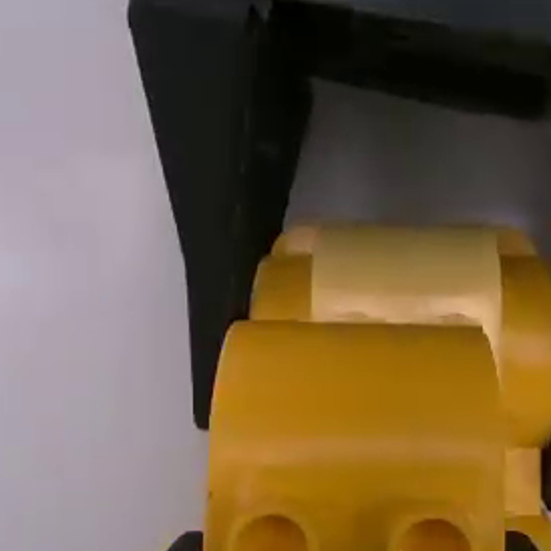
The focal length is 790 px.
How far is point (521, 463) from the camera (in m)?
0.14
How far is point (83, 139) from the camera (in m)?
0.19
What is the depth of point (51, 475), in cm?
17.4
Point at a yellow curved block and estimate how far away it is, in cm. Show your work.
Position in the image: (358, 437)
Edges: (205, 543), (501, 550)
Apparent size = √((501 − 205)² + (550 − 543)²) = 296 px
Actual size ≈ 3.1 cm
Distance from the camera = focal length × actual size / apparent size = 790 × 3.1 / 296 = 8.3 cm
